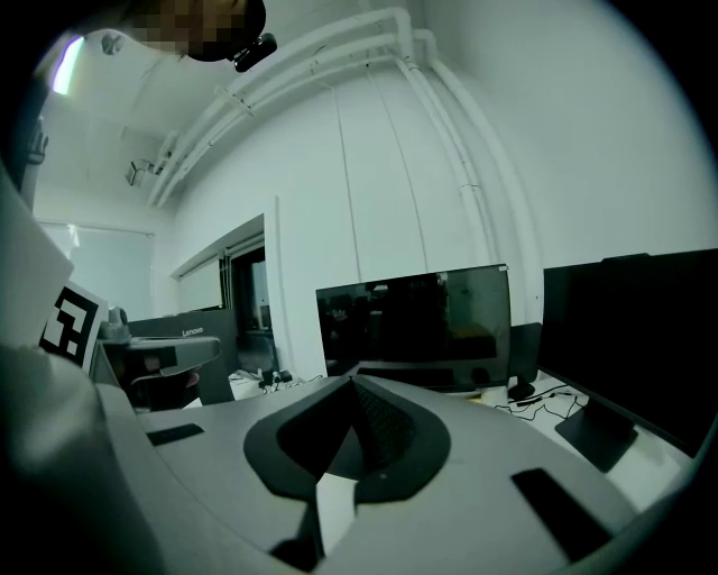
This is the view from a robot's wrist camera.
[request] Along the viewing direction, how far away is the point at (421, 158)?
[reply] approximately 68cm
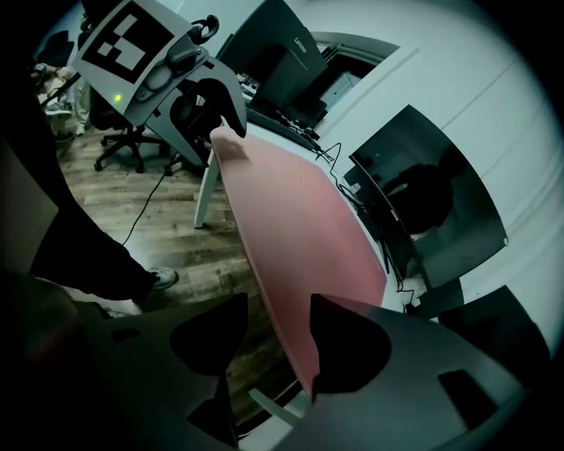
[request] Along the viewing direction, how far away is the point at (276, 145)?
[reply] approximately 31cm
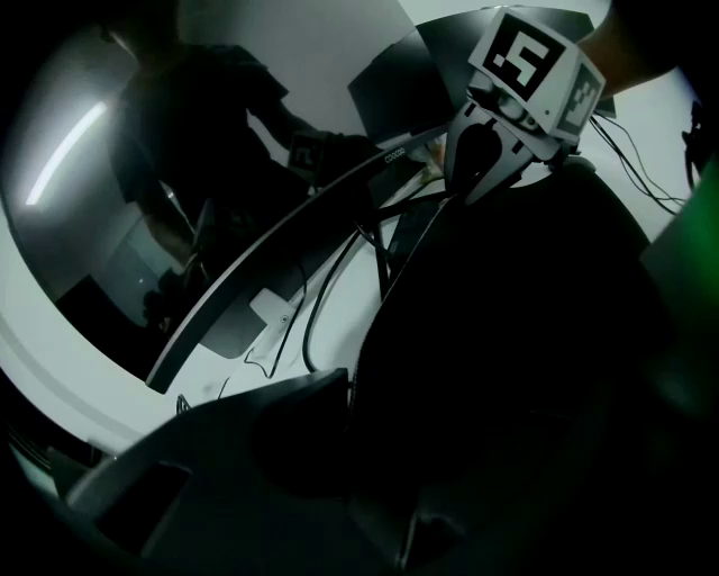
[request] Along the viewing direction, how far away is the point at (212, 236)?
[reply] approximately 8cm
